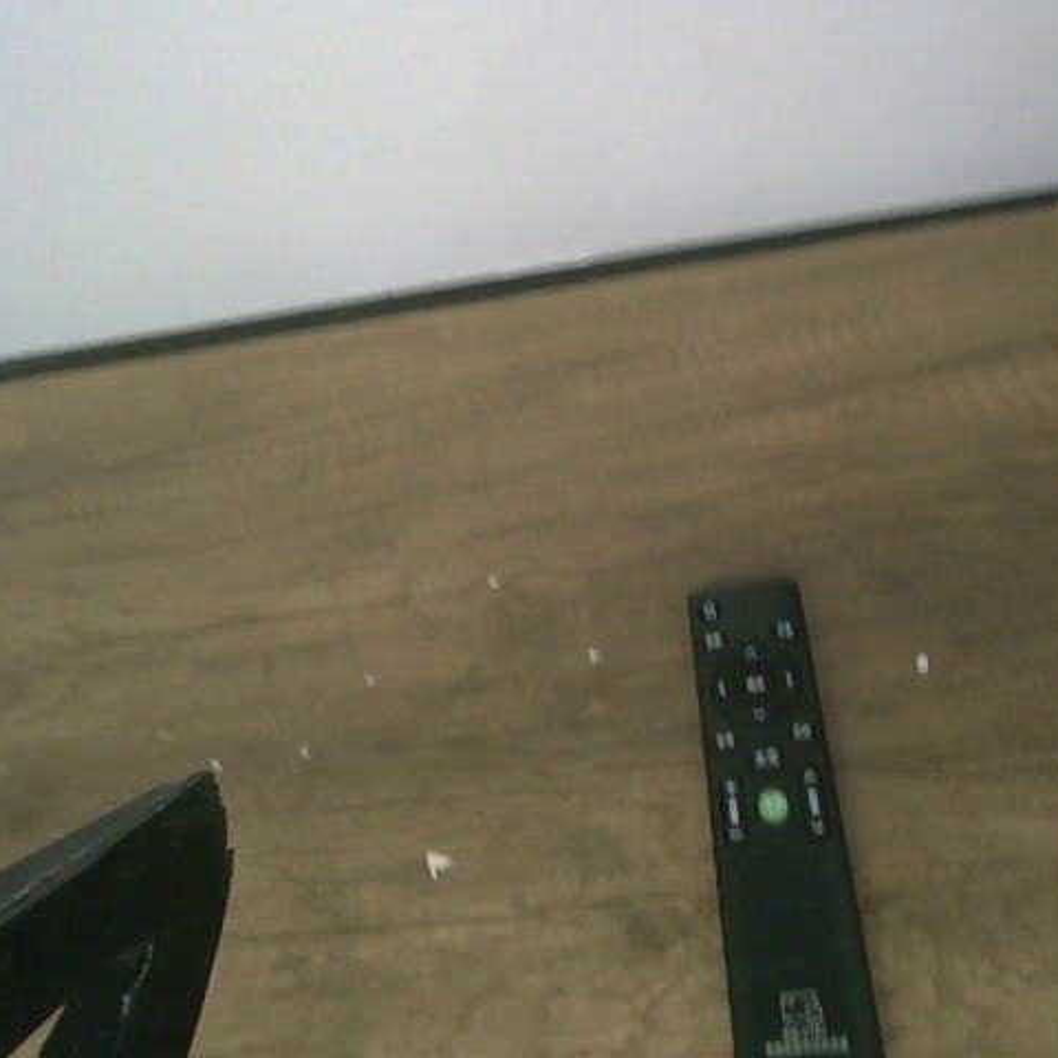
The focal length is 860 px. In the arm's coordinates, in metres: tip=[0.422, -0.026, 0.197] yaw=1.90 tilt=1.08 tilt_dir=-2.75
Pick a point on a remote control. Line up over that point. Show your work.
Remote control: pixel (787, 904)
Spot straight below the gripper: (744, 1028)
Error right in the image: about 0.014 m
Error up in the image: about 0.031 m
Image right, in the arm's axes = (cos(yaw), sin(yaw)) = (cos(1.90), sin(1.90)) = (-0.323, 0.946)
Image up, in the arm's axes = (-sin(yaw), cos(yaw)) = (-0.946, -0.323)
Move = error right * image right + error up * image up = 0.014 * (-0.323, 0.946) + 0.031 * (-0.946, -0.323) = (-0.034, 0.003) m
Target = tip + move = (0.422, -0.026) + (-0.034, 0.003) = (0.388, -0.023) m
Length of the move = sqrt((-0.034)^2 + 0.003^2) = 0.034 m
Lined up to begin with (within 0.02 m)? 0.034 >= 0.02, so no
